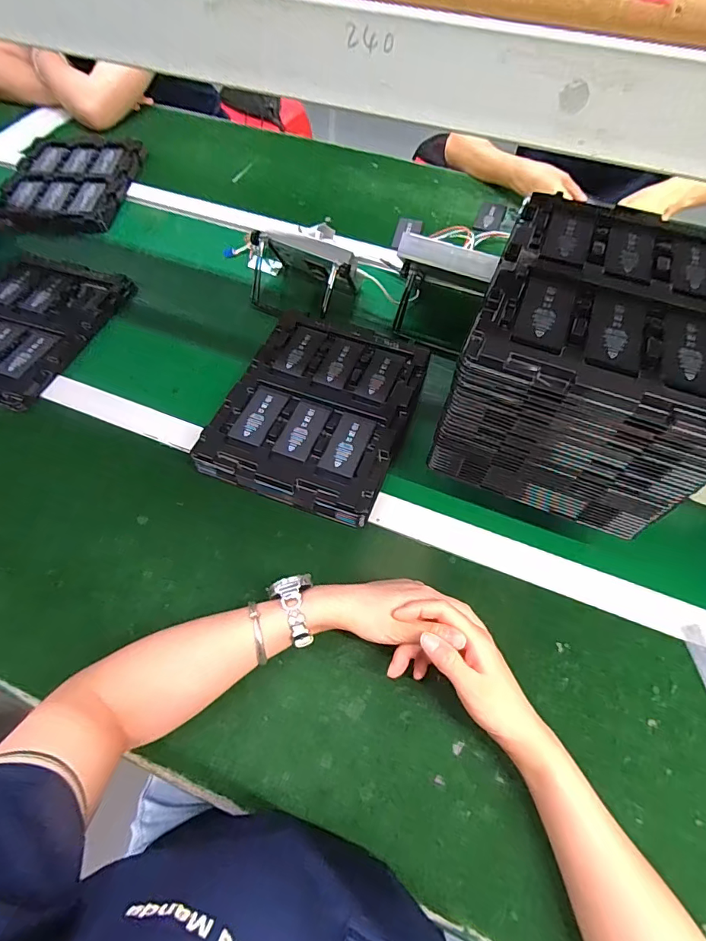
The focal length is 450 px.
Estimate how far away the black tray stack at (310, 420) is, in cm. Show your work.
Edge pixels: (235, 384), (401, 445)
True span ≈ 22.8 cm
Span in the image = √((401 - 235)² + (445 - 384)²) = 177 px
Distance = focal length × true span / span in the image = 450 × 22.8 / 177 = 58.0 cm
